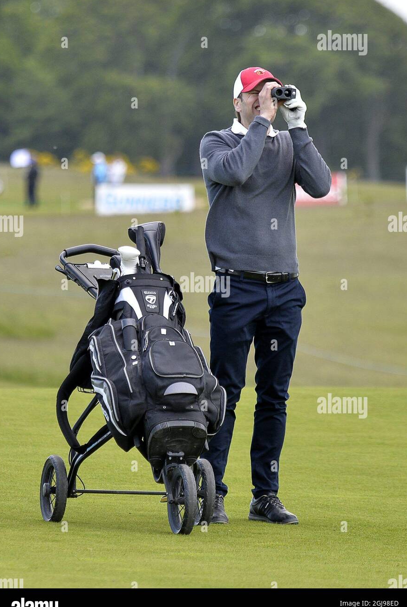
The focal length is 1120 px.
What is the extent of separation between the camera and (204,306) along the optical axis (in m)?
20.1

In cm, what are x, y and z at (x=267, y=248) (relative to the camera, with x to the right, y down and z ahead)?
(28, -24, 486)

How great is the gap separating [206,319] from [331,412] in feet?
36.9

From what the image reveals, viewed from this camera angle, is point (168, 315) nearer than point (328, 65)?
Yes

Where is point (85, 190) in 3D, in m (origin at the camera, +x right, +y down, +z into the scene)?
(-4.95, -4.75, 46.80)

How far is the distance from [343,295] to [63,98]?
5013 cm

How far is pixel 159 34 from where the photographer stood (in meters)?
73.6

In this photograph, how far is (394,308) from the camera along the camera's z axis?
20886 mm

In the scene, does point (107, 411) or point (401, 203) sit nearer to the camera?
point (107, 411)

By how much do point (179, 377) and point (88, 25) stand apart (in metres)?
70.1

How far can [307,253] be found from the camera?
25797 millimetres

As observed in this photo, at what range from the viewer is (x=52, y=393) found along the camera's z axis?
8.40 meters

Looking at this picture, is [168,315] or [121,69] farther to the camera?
[121,69]

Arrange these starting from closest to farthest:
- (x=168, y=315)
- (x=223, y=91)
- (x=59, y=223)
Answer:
(x=168, y=315) → (x=59, y=223) → (x=223, y=91)

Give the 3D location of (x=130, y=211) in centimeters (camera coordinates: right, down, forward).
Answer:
(-234, -295, 3582)

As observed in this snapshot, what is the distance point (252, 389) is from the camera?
9162 millimetres

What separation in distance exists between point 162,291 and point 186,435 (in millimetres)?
673

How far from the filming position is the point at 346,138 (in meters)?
71.3

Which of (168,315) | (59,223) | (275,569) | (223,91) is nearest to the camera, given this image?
(275,569)

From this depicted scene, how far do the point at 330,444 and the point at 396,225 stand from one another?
22339 mm

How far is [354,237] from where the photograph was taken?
27.0 m

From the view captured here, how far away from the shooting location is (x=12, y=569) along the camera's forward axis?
3.65m

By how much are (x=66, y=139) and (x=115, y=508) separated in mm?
66378
